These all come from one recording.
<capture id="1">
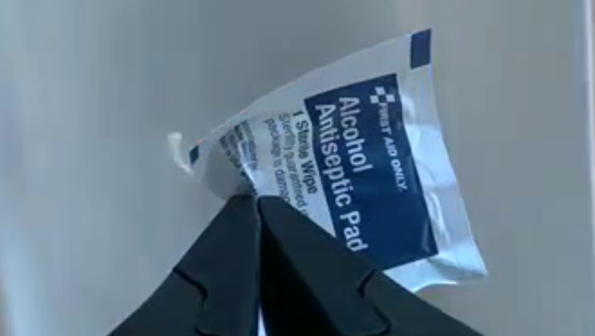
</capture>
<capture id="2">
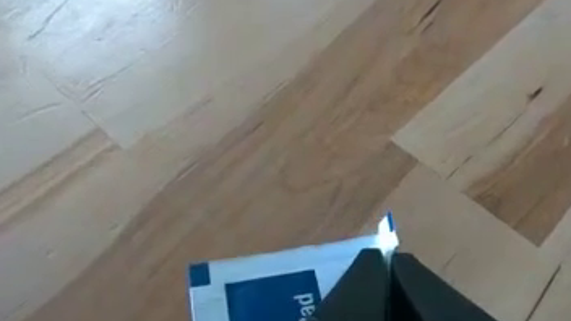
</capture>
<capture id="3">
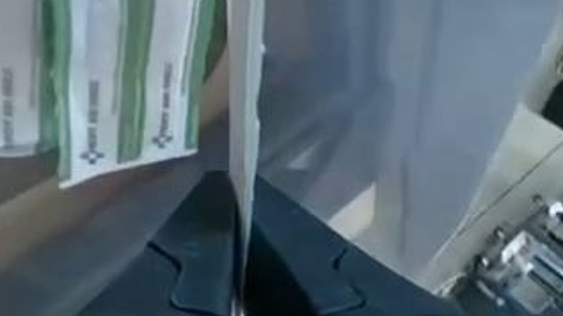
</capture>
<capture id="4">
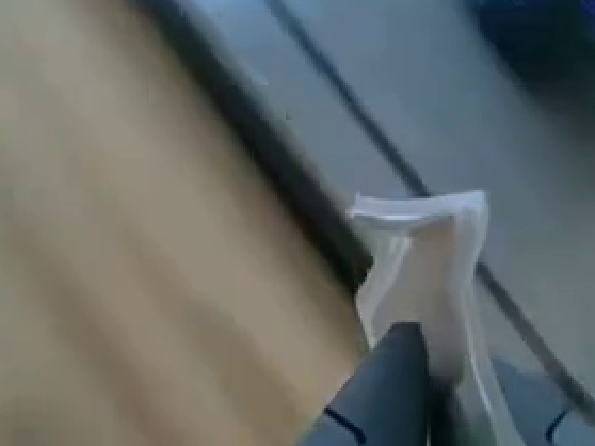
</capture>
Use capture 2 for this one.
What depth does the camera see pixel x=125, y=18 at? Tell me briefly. Roughly 13.5 cm.
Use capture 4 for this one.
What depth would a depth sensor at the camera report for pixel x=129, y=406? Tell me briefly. It's about 28.9 cm away.
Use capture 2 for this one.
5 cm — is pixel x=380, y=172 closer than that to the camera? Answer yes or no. No.
